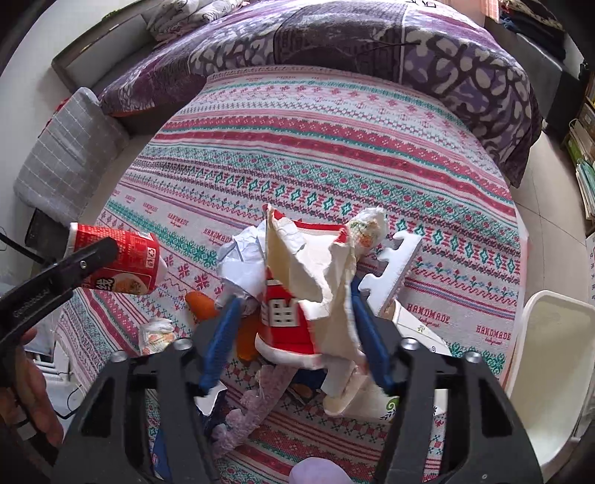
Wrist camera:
Prompt: Give the 3D distance separating the surface at (171, 298) and the surface at (279, 168). Report lengths in centimeters. A rough figure will do.
Response: About 18 centimetres

Prompt: Looking at this photo, is the surface at (452, 139) or the surface at (440, 215) farther from where the picture was taken?
Response: The surface at (452, 139)

Prompt: Depth reading at the surface at (279, 168), in centimeters? A rough figure will do.
Response: About 24 centimetres

